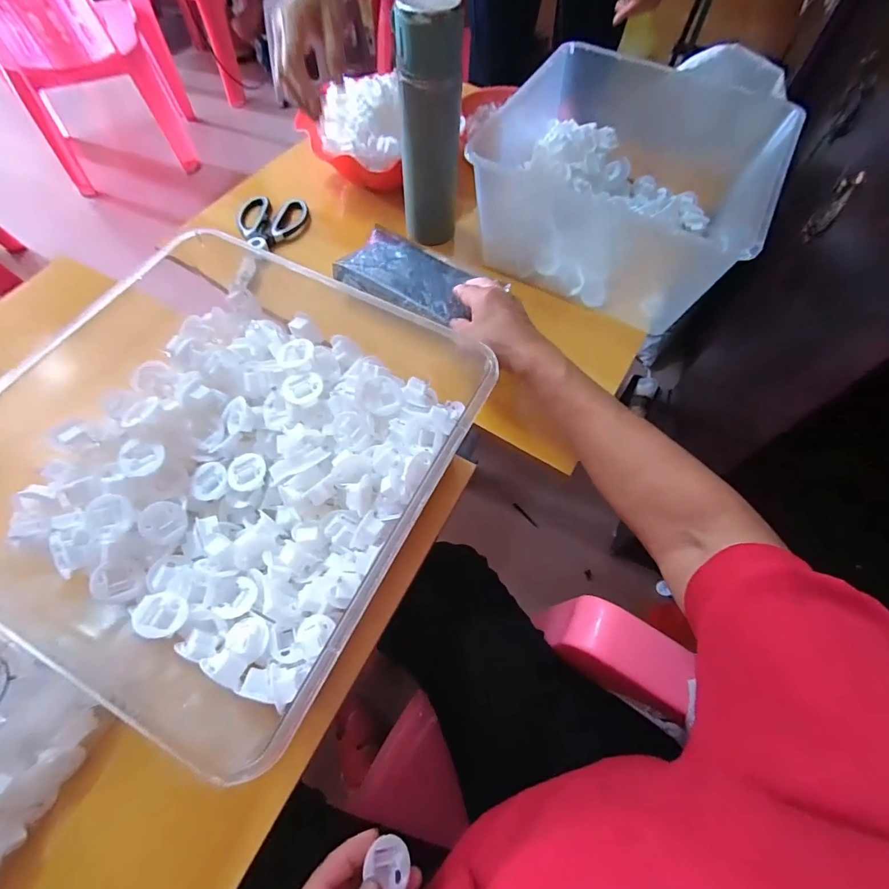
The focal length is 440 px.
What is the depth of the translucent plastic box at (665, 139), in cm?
54.1
